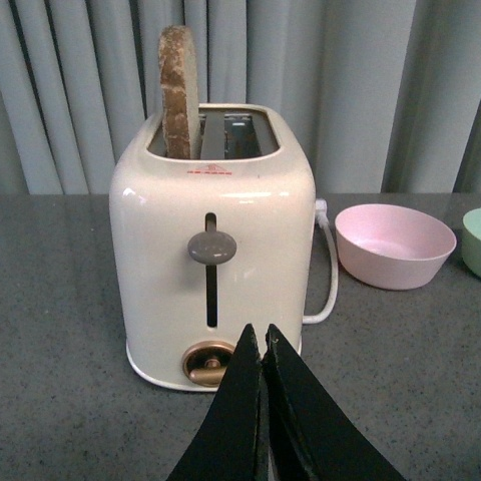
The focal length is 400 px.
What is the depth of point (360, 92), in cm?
51.6
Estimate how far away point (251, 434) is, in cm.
6.4
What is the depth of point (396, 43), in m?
0.480
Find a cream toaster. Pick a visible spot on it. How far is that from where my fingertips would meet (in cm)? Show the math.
Where the fingertips would meet: pixel (251, 330), depth ≈ 10.2 cm
Cream toaster: pixel (212, 242), depth ≈ 19.4 cm
Forward = object depth - fingertip depth = 19.4 - 10.2 = 9.2 cm
Right of the fingertips ≈ -1.0 cm
Down from the fingertips ≈ -2.3 cm
Distance = √(forward² + right² + down²) = √(9.2² + (-1.0)² + (-2.3)²) = 9.5 cm
